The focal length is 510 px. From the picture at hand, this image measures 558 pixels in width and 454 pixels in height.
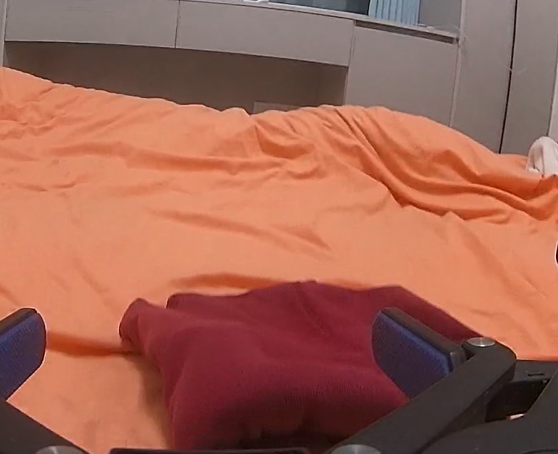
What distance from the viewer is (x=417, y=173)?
100.5 cm

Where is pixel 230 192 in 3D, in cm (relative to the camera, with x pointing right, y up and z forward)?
(-8.2, 5.9, 86.2)

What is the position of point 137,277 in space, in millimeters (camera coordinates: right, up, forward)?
(-148, -55, 521)

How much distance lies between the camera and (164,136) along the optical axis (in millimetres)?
1048

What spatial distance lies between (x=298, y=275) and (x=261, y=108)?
1.60 m

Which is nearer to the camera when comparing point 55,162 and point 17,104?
point 55,162

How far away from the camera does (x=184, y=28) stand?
1777 millimetres

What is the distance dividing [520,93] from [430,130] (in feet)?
4.19

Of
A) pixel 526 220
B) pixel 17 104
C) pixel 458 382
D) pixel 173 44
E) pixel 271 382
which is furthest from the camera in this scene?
pixel 173 44

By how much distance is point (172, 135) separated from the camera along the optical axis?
3.465 ft

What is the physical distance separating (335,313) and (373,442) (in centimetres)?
35.8

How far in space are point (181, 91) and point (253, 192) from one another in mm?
1292

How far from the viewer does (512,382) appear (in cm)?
9.2

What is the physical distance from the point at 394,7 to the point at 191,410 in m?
2.43

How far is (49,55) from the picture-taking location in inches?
73.32

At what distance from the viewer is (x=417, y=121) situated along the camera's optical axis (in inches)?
42.25

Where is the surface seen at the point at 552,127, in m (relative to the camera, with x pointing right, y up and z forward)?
(1.276, 0.429, 2.067)

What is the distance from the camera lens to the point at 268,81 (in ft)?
6.61

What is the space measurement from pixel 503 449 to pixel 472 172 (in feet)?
3.29

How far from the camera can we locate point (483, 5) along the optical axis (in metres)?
1.88

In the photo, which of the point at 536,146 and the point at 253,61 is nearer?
the point at 536,146

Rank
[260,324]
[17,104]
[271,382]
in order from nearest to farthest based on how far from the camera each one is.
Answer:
[271,382], [260,324], [17,104]

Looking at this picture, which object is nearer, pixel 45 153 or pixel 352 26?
pixel 45 153
